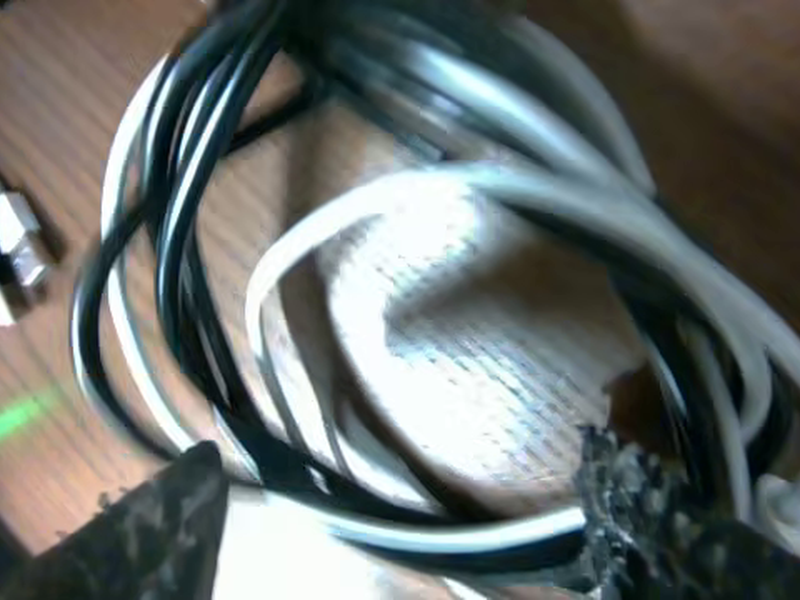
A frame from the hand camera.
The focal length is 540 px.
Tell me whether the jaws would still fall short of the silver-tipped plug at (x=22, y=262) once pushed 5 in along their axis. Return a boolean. false
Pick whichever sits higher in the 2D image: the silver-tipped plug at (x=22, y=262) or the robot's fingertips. the silver-tipped plug at (x=22, y=262)
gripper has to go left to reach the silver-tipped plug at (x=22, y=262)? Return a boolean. true
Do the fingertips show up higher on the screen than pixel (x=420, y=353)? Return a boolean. false
